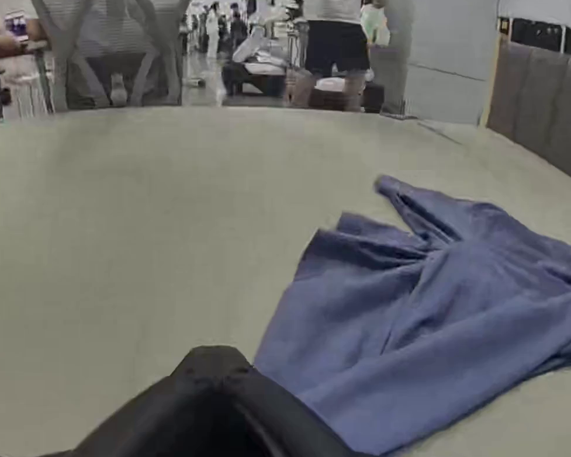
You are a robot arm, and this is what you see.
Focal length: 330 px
Which is closer to the camera if you compare the point at (x=263, y=4) and the point at (x=306, y=440)?
=> the point at (x=306, y=440)
Can you tell how far the point at (x=289, y=253) is from the camera?
=> 36.5 centimetres
How far away from the viewer does the point at (x=427, y=291) sit?
=> 30.8 centimetres
